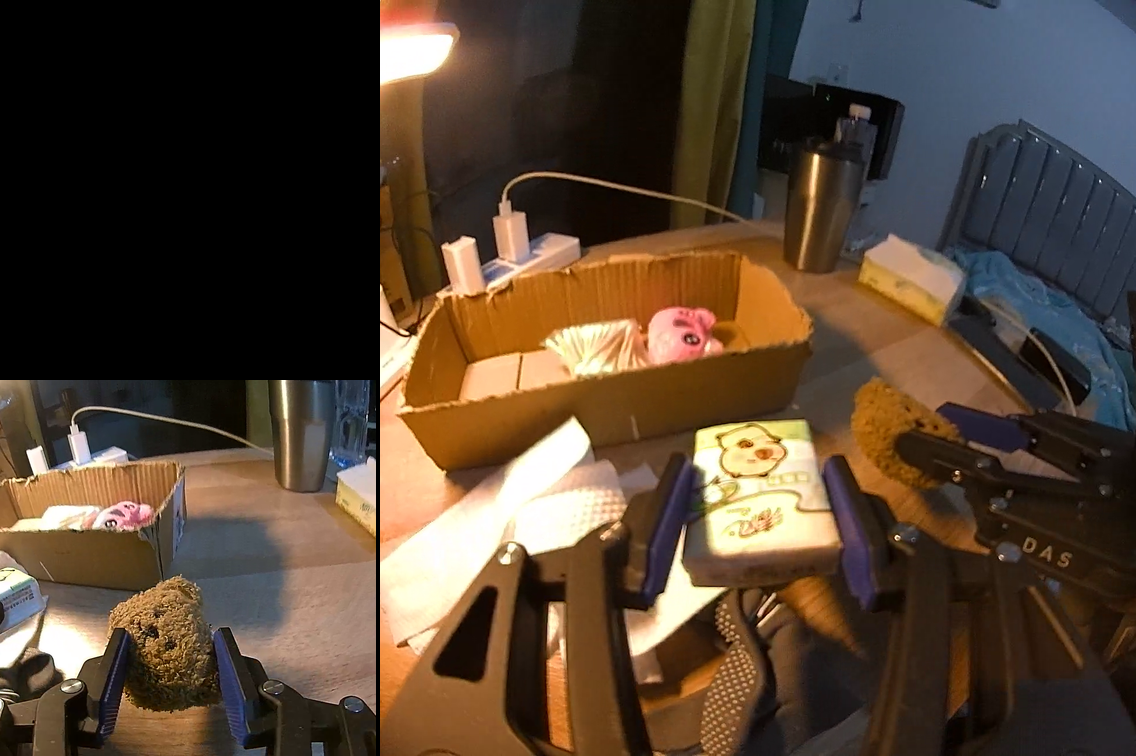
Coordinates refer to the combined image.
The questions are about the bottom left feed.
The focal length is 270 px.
Q: Does the brown plush bear at (169, 641) appear closer to the camera than the point at (319, 459) in this picture? Answer yes or no.
A: yes
Q: What is the depth value of the steel tumbler at (300, 432)? Tell me briefly.
A: Approximately 28.2 cm.
Q: Give me the range from the camera to the point at (338, 515). Tell me briefly.
A: Maybe 28.9 cm.
Q: Which is farther from the spot the photo was taken from, the point at (149, 735) or the point at (113, 542)? Answer in a sentence.
A: The point at (113, 542) is farther.
Q: I'd like the distance from the camera to the point at (344, 444). Tell me briefly.
A: Around 38.8 cm.
Q: Give the 3D distance separating the steel tumbler at (300, 432) and the brown plush bear at (169, 641). Answer in a sentence.
A: That's roughly 29.4 cm.
Q: Which is the closer of the two, the point at (361, 439) or the point at (198, 514)? Tell me briefly.
A: Going with the point at (198, 514).
